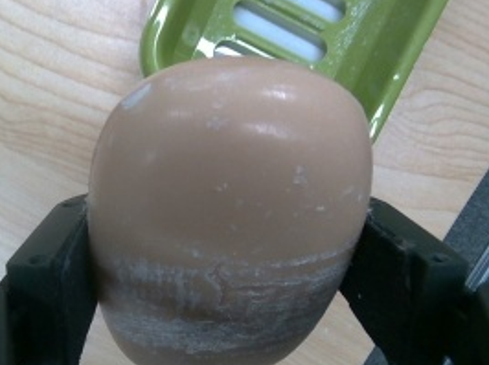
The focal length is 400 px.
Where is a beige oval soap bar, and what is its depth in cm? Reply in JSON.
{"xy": [232, 165], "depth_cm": 7.1}
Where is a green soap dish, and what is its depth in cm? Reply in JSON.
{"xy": [352, 32], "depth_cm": 16.6}
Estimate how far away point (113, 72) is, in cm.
17.0
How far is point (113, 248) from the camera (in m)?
0.082
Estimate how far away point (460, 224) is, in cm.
89.6
